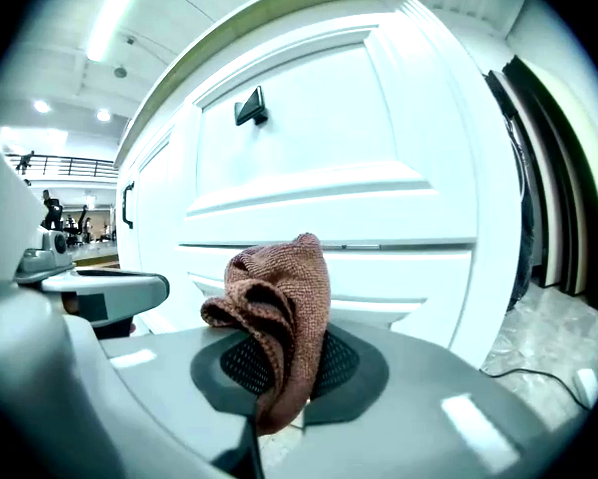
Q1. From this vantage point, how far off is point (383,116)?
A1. 7.6 cm.

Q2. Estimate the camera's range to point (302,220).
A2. 10.1 cm.

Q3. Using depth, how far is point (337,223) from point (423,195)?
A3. 5.5 cm.

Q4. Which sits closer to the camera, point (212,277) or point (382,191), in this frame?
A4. Point (382,191).

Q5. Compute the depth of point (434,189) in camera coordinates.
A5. 6.9 cm.

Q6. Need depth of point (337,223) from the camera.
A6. 9.3 cm.

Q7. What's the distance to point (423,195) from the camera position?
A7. 7.2 cm.

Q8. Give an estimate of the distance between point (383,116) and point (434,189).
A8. 5.8 cm.

